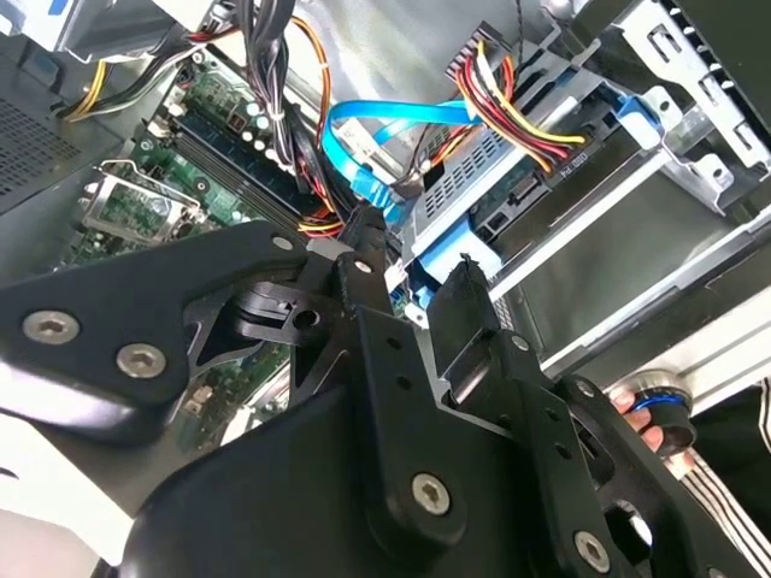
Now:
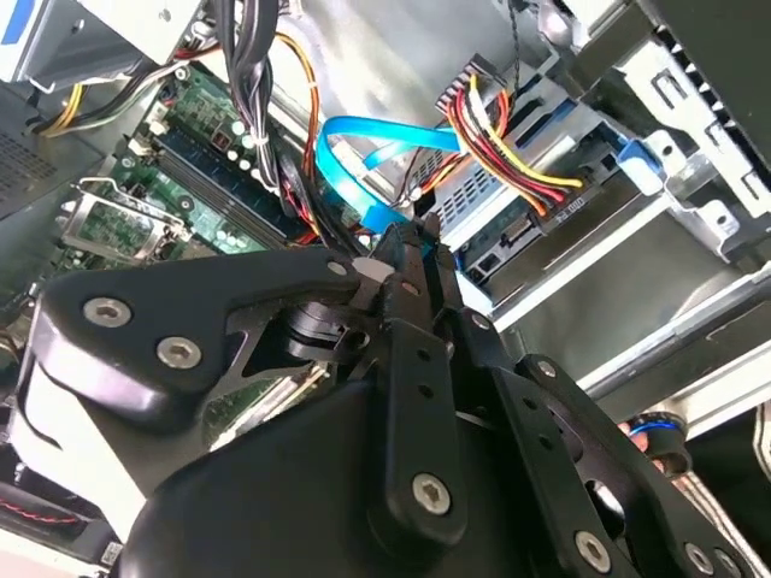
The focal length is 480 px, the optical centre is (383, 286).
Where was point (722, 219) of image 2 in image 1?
[717, 172]
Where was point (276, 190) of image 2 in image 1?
[290, 168]
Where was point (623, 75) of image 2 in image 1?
[621, 31]
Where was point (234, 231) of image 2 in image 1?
[248, 211]
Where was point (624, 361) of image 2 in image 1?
[627, 314]
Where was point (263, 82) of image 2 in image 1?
[279, 60]
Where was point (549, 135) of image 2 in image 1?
[553, 99]
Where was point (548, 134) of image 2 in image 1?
[552, 98]
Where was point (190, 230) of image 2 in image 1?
[206, 211]
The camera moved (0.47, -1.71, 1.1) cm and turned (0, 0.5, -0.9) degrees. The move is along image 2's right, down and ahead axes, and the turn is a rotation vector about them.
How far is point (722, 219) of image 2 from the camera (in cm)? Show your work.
In image 1: (717, 172)
Lens distortion: small
Corrected for the turn = (717, 172) rotated by (0, -0.5, 0.9) degrees = (713, 178)
Parallax in y = 178 − 219 = -41 px
Pixels from centre = 178 − 286 = -108 px
Depth = (focal length × move down − pixels from centre × move ahead) / parallax = (480 × (-1.71) − (-108) × 1.1) / (-41) = (-820.8 − (-118.8)) / (-41) = -702 / (-41) = 17.1 cm
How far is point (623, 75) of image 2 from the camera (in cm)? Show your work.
In image 1: (621, 31)
Lens distortion: small
Corrected for the turn = (621, 31) rotated by (0, -0.5, 0.9) degrees = (620, 36)
Parallax in y = 36 − 75 = -39 px
Pixels from centre = 36 − 286 = -250 px
Depth = (focal length × move down − pixels from centre × move ahead) / parallax = (480 × (-1.71) − (-250) × 1.1) / (-39) = (-820.8 − (-275)) / (-39) = -545.8 / (-39) = 14.0 cm
